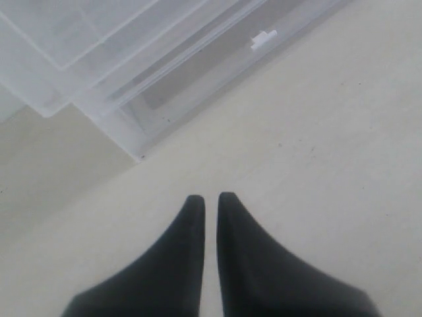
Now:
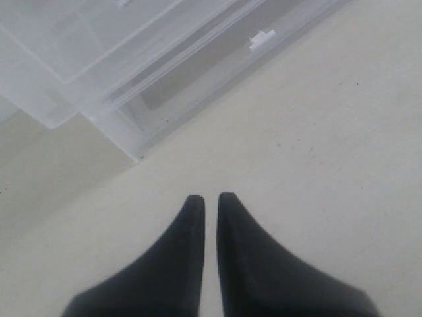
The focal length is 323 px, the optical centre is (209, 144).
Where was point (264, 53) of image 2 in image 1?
[266, 53]
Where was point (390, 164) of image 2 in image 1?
[391, 164]
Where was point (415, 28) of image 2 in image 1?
[417, 28]
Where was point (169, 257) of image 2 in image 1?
on the gripper
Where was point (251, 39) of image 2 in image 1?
[253, 39]
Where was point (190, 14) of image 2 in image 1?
[191, 13]
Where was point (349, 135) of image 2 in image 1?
[351, 135]
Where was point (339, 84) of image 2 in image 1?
[341, 84]
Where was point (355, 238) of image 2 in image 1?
[355, 239]
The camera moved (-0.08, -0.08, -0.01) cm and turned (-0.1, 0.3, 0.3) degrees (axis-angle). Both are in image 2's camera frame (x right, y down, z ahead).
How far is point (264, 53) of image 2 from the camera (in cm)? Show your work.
Match in image 1: (266, 53)
Lens distortion: small
Corrected for the turn = (266, 53) rotated by (0.1, -0.3, -0.3) degrees = (264, 52)
Disparity in y = 52 - 53 = -1 px, too small to triangulate
Depth by eye: about 37.2 cm
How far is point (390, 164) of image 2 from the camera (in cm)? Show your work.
Match in image 1: (391, 164)
Lens distortion: small
Corrected for the turn = (391, 164) rotated by (0.1, -0.3, -0.3) degrees = (389, 162)
Disparity in y = 162 - 164 = -2 px, too small to triangulate
Depth by eye: about 24.6 cm
